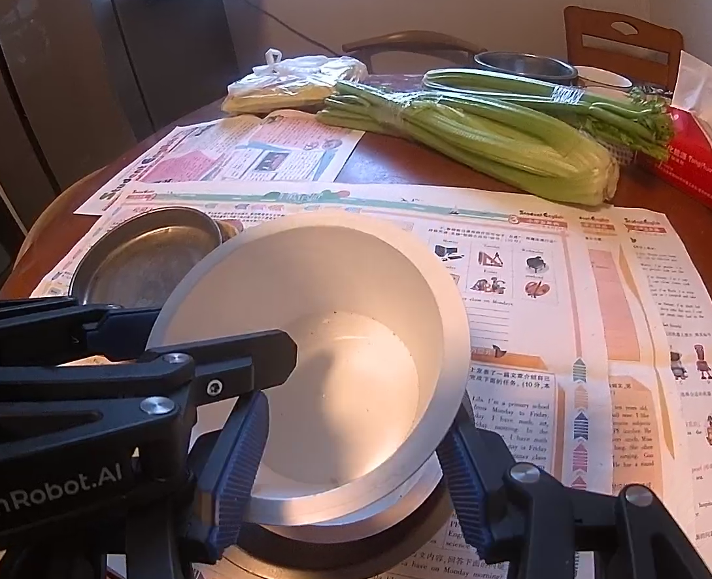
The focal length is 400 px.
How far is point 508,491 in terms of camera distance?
7.1 cm

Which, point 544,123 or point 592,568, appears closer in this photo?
point 592,568

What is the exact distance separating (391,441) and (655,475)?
0.559 feet

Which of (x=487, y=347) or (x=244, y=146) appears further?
(x=244, y=146)

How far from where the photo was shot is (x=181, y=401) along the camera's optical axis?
7.6cm

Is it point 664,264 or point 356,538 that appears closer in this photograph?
point 356,538

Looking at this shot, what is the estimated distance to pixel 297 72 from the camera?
0.59 metres

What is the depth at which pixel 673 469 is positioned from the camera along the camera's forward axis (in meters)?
0.16

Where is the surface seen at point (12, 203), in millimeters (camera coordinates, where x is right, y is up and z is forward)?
(-1418, 363, 1180)

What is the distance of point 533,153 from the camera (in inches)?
13.37

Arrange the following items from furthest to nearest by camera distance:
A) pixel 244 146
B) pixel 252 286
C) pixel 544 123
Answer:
1. pixel 244 146
2. pixel 544 123
3. pixel 252 286

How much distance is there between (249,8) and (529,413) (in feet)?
5.02

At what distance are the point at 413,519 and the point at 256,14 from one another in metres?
1.56

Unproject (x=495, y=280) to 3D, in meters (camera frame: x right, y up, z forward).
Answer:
(0.104, 0.007, 0.286)

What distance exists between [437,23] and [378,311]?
135.6 centimetres

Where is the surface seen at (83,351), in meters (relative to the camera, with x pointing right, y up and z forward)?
(-0.096, -0.022, 0.117)

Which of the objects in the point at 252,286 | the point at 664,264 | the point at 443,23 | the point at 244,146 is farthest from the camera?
the point at 443,23

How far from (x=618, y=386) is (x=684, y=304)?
0.12 meters

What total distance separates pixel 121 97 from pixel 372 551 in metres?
1.07

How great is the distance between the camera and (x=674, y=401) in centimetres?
19.3

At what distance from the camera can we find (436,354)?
119 mm

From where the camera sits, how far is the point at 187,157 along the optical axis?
0.51 m

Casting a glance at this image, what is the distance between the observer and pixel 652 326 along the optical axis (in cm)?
23.5
